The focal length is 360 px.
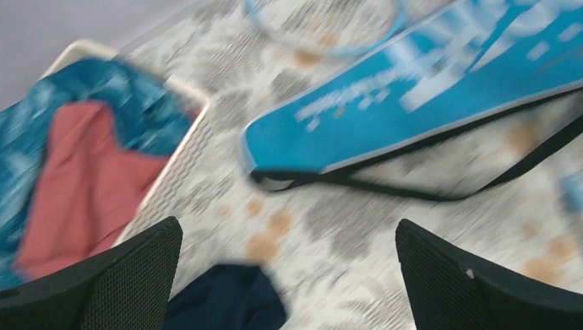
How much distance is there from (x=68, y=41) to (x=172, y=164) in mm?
271

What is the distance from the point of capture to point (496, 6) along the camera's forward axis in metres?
0.52

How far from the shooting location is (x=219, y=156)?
1.594ft

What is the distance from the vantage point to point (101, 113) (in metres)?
0.39

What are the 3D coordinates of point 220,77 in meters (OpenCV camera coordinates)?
(-0.102, -0.127, 0.533)

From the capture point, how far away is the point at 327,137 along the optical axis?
45.8cm

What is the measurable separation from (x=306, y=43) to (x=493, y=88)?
0.27 metres

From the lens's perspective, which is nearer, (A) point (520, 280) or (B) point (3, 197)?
(A) point (520, 280)

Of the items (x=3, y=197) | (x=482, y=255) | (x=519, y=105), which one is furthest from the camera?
(x=519, y=105)

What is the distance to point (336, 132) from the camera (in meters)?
0.46

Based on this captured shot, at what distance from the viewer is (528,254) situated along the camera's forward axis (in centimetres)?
41.8

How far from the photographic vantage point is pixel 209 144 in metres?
0.49

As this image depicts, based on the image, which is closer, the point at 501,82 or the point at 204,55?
the point at 501,82

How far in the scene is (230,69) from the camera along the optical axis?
1.764 feet

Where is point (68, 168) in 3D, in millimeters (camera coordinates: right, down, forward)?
(-221, 3, 358)

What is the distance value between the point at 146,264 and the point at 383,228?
0.37m

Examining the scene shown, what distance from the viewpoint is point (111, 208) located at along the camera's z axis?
37.2 centimetres

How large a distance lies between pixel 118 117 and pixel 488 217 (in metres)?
0.45

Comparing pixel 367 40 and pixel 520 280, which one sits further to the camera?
pixel 367 40

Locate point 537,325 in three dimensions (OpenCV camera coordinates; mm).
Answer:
(43, 28, 61)

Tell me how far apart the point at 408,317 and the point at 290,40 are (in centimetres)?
41.0

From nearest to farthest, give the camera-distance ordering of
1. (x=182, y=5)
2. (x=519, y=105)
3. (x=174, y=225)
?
(x=174, y=225)
(x=519, y=105)
(x=182, y=5)

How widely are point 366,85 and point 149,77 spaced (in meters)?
0.27
